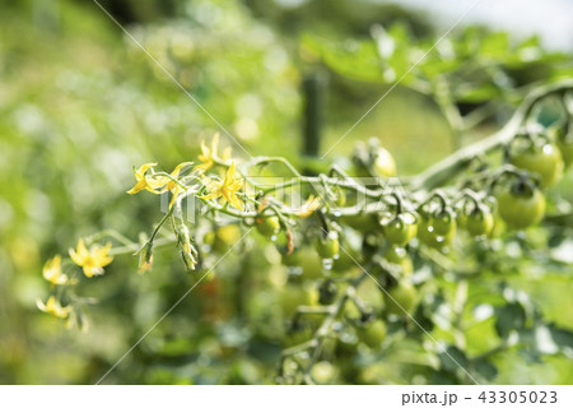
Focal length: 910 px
Question: the green unripe tomato at (541, 163) broader than 5 centimeters
Answer yes or no.
Answer: No.

Question: Give an estimate of the overall length of the flower cluster at (69, 278). Measure in cm. Roughly is fine.
Answer: 5

